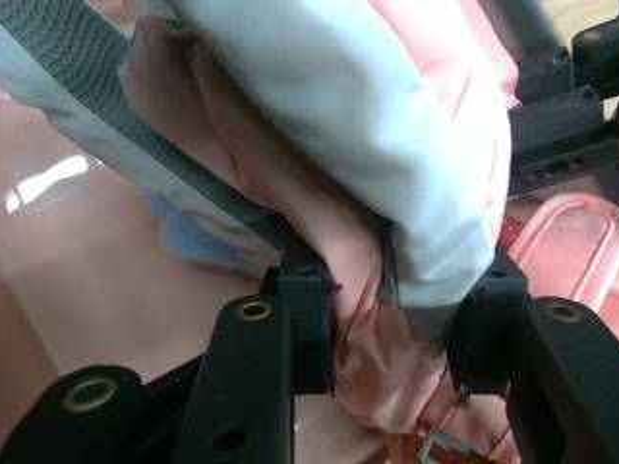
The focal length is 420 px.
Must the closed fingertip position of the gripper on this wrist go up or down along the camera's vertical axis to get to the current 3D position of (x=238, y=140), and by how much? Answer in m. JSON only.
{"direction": "up", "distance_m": 0.023}

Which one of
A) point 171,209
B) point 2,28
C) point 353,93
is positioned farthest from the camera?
point 171,209

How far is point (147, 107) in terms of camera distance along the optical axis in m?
0.085

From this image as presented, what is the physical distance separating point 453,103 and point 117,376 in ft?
0.225

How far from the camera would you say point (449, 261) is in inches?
2.85

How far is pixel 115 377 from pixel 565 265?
0.091 m

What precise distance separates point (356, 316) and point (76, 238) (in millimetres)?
115

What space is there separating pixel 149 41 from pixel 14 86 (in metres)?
0.029

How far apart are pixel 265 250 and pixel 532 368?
6.5cm

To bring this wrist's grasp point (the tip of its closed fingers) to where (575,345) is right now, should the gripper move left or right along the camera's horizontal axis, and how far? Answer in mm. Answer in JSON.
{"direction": "right", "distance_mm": 21}

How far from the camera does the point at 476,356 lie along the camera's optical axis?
0.251 ft

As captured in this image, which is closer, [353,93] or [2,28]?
[353,93]

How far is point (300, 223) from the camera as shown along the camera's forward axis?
8.1 cm

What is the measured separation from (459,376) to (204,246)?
11.1 cm

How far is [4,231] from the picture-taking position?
14.7 cm

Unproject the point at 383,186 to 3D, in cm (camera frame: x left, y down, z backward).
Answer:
(-1.2, -0.7, -6.5)

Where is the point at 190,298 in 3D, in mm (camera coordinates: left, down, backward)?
(44, 25, -160)

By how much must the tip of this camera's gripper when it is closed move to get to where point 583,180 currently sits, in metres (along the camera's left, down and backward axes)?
(-0.078, -0.025, -0.030)

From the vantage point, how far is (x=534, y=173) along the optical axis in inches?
4.28

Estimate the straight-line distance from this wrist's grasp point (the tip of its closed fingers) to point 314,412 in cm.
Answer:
8.6

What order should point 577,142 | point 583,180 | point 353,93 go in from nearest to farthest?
point 353,93, point 577,142, point 583,180

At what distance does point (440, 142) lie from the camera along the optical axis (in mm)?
63

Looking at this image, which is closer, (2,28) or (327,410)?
(2,28)

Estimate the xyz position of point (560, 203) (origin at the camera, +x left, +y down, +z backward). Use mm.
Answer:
(-70, -8, -112)

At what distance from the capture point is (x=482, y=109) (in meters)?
0.074

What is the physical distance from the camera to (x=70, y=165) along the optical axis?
15.8cm

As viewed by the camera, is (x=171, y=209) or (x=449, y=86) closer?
(x=449, y=86)
